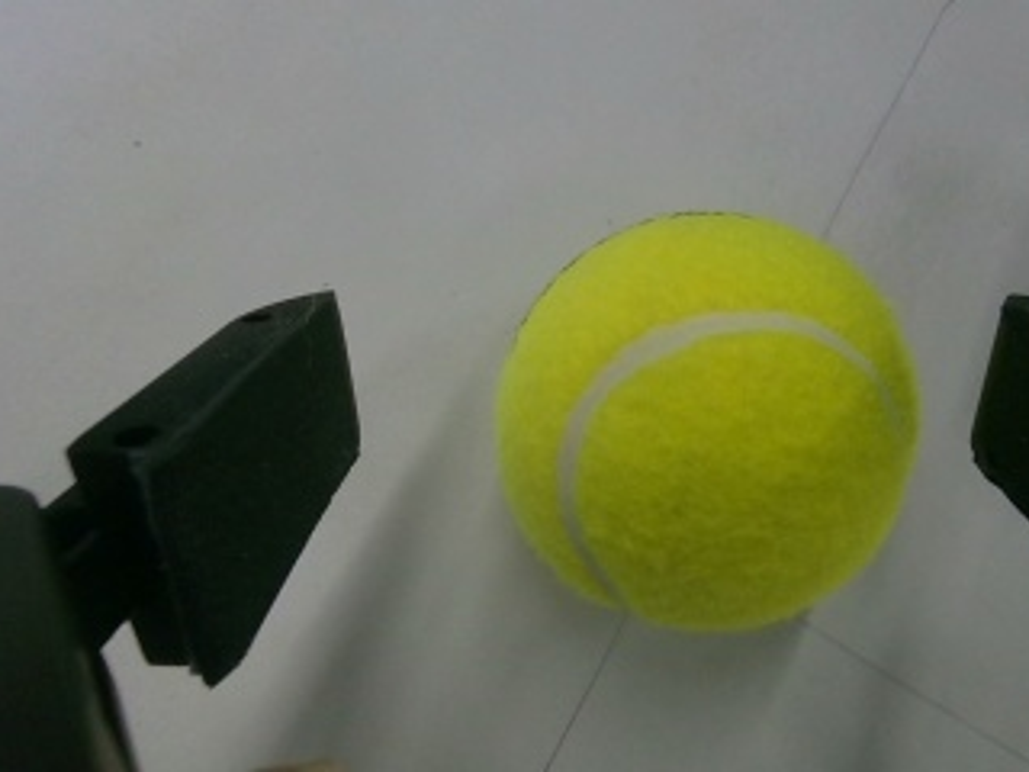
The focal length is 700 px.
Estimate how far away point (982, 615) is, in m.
0.15
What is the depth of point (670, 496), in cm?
8.6
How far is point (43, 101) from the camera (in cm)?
14.4
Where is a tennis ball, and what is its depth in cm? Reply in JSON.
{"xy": [709, 403], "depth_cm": 8.5}
